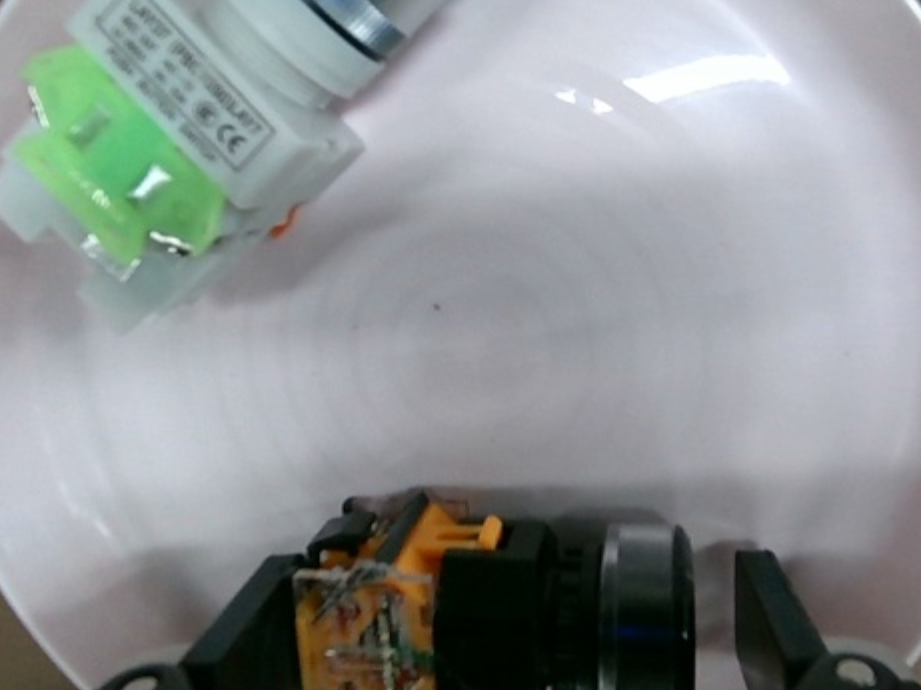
Q1. Given the pink plate near (868, 307) and the orange switch near (498, 637), which one is closer to the end-effector's fingertips? Answer in JSON.
A1. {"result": "orange switch"}

Q2. Reply with right or left: which side of the green-and-white component near (208, 127) is the orange switch near (498, 637) on in the image? Answer in JSON.
A2. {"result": "right"}

Q3. For the pink plate near (868, 307) to reach the green-and-white component near (208, 127), which vertical direction in the image does it need to move? Answer in JSON.
A3. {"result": "up"}

